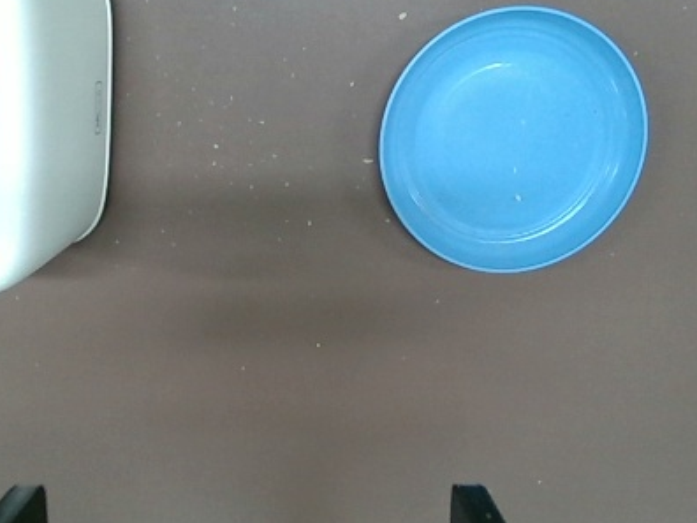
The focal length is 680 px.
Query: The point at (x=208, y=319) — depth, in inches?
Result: 22.4
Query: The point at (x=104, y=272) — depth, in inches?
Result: 21.7
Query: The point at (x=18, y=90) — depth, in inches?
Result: 14.0
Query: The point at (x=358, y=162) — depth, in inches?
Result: 21.0
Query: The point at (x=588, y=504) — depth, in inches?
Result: 25.3
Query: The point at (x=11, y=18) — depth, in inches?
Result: 13.5
